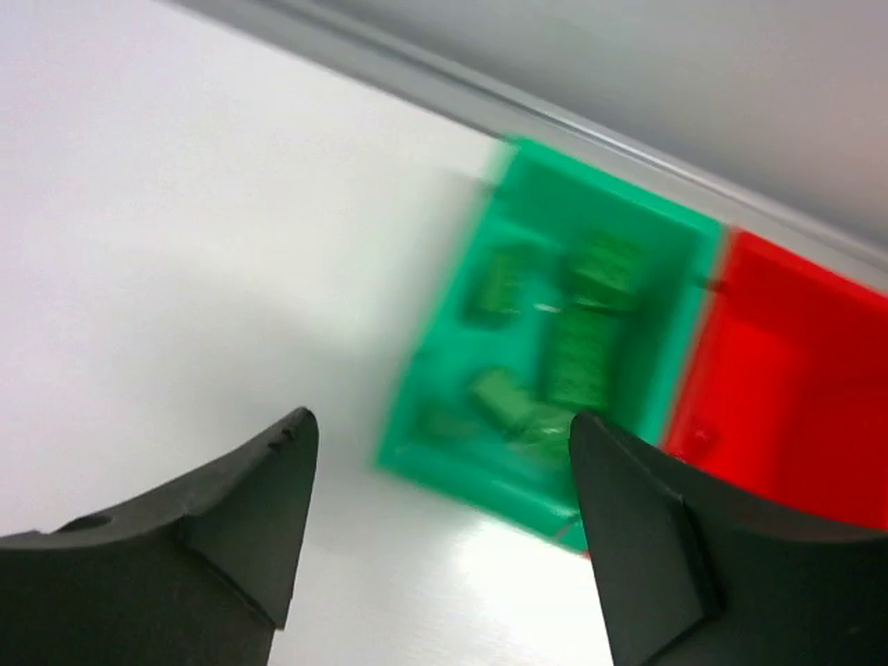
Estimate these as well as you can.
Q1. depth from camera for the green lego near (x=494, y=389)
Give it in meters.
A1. 0.293 meters.

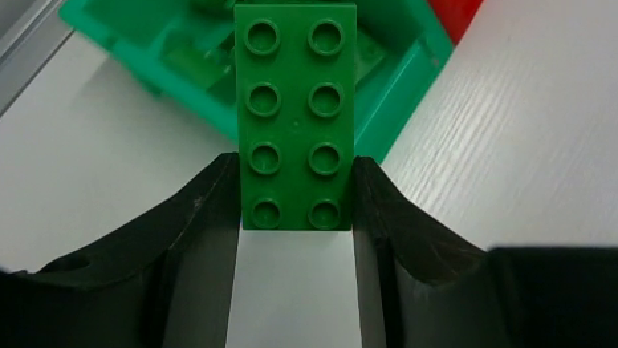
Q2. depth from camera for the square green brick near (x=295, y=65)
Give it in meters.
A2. 0.136 meters.

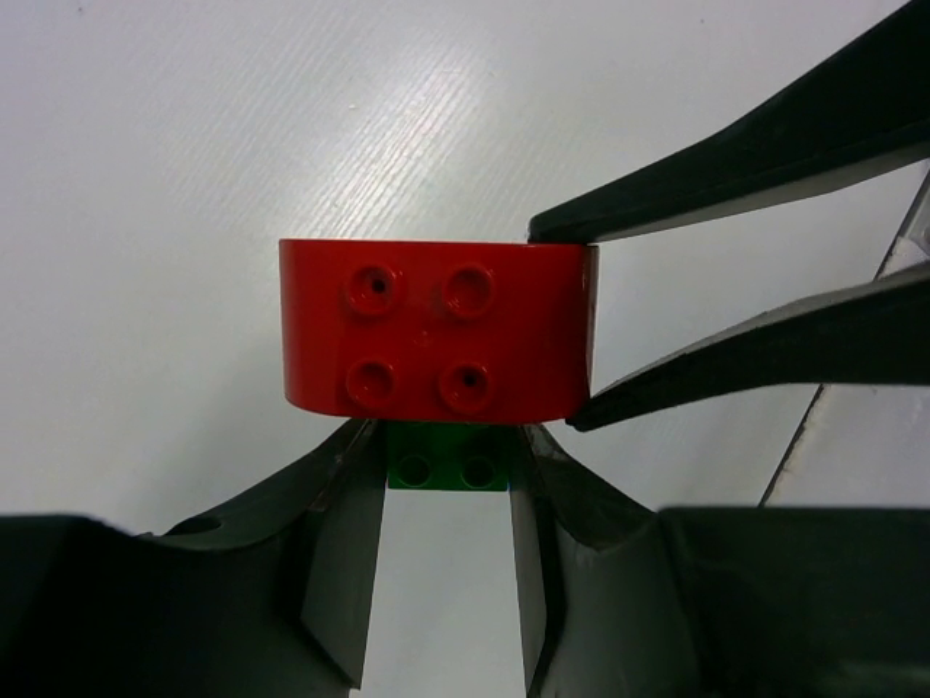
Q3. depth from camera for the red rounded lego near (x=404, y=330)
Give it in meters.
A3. 0.096 meters.

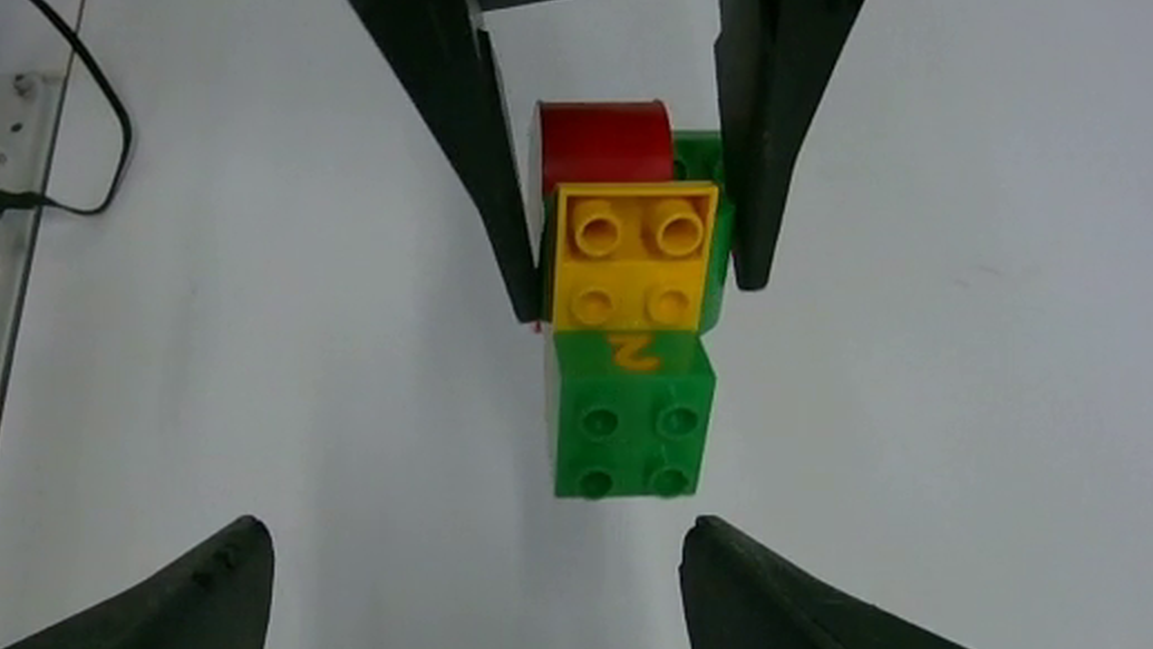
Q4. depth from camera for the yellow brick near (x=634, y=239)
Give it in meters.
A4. 0.183 meters.

